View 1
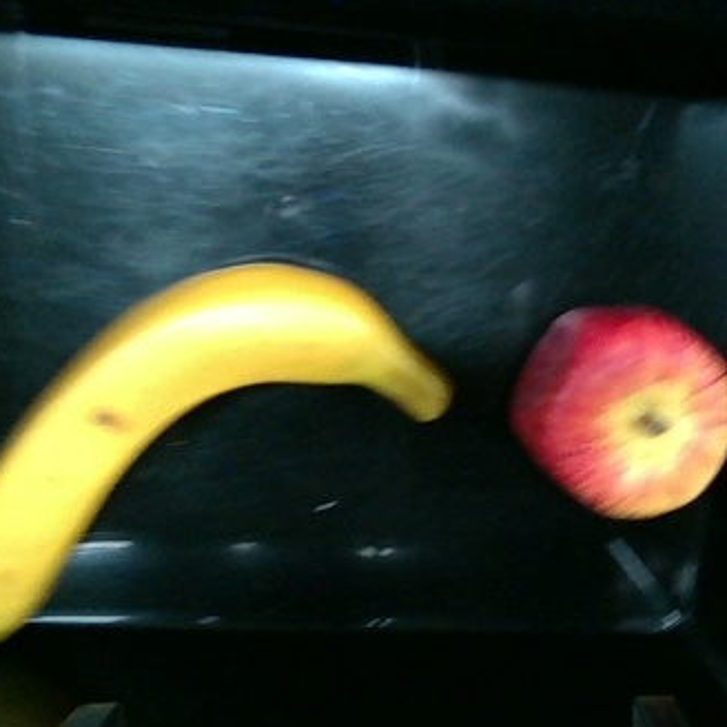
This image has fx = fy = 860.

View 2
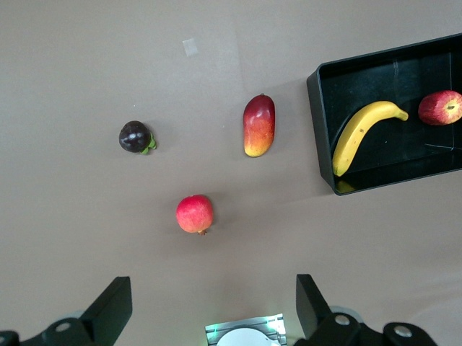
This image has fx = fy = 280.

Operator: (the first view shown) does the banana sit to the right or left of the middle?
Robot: left
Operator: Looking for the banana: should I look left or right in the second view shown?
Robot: right
